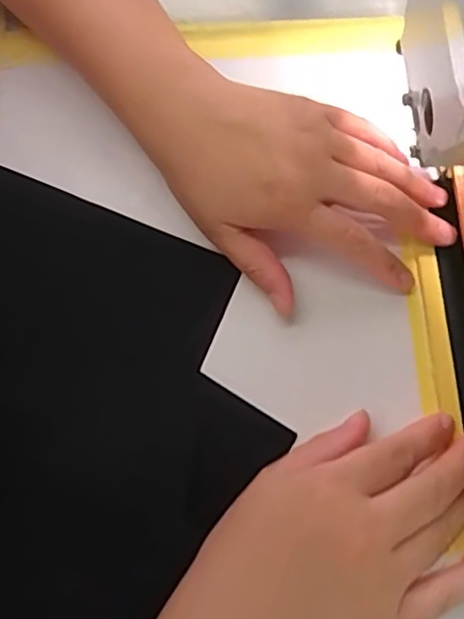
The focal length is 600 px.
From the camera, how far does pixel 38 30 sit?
0.319m

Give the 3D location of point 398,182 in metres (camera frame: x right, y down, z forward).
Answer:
(0.086, -0.065, 0.299)

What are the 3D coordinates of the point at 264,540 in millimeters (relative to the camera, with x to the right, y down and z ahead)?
(15, 92, 273)

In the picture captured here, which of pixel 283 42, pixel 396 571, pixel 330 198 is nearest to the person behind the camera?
pixel 396 571

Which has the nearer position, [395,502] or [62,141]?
[395,502]

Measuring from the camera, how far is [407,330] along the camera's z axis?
1.037 feet

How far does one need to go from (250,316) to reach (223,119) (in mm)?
102

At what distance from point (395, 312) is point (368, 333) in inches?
0.72

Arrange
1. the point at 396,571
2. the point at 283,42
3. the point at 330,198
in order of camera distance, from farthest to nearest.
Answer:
the point at 283,42
the point at 330,198
the point at 396,571

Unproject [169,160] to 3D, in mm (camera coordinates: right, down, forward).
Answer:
(-31, -75, 300)

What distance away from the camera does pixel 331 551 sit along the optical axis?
26.0 centimetres

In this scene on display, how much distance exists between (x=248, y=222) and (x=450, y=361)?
128 mm

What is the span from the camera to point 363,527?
26.0 centimetres

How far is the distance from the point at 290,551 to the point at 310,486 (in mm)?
24

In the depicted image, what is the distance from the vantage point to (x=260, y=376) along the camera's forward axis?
0.320m

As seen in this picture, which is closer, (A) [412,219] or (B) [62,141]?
(A) [412,219]

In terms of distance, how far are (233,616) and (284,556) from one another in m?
0.030

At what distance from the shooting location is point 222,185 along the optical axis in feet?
0.958

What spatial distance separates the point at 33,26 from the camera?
321 mm

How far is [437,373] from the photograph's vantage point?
1.026 ft

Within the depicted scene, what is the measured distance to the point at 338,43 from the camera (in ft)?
1.122

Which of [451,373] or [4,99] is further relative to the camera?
[4,99]

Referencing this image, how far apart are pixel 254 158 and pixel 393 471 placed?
0.506 ft
